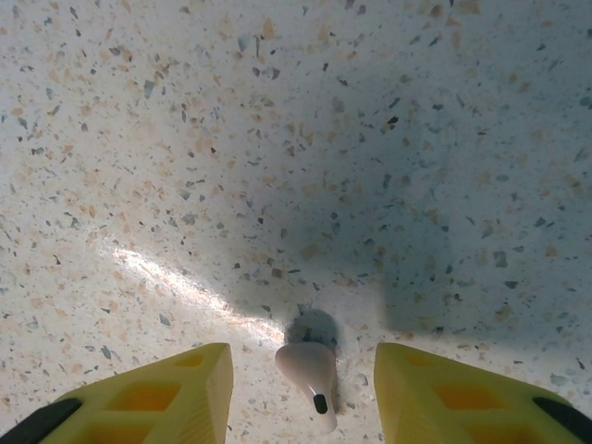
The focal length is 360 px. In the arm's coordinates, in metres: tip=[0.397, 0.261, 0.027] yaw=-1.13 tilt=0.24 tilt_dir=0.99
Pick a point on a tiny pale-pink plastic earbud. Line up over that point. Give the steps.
Tiny pale-pink plastic earbud: pixel (308, 363)
Spot straight below the gripper: (305, 346)
Offset right in the image ~ 0.001 m
Offset up in the image ~ -0.004 m
Image right, in the arm's axes = (cos(yaw), sin(yaw)) = (cos(-1.13), sin(-1.13)) = (0.427, -0.904)
Image up, in the arm's axes = (-sin(yaw), cos(yaw)) = (0.904, 0.427)
Move = offset right * image right + offset up * image up = 0.001 * (0.427, -0.904) + (-0.004) * (0.904, 0.427) = (-0.003, -0.003) m
Target = tip + move = (0.397, 0.261) + (-0.003, -0.003) = (0.394, 0.258) m
Distance to move = sqrt((-0.003)**2 + (-0.003)**2) = 0.004 m
Lined up to begin with (within 0.02 m)? 0.004 < 0.02, so yes
